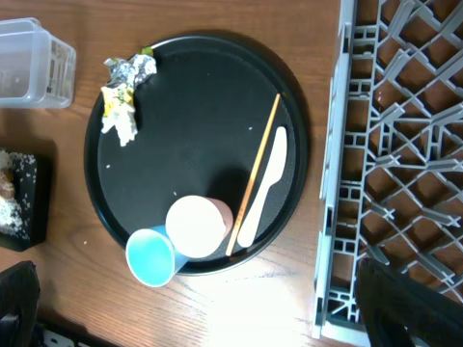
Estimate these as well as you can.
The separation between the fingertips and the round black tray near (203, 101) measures 0.408 m.
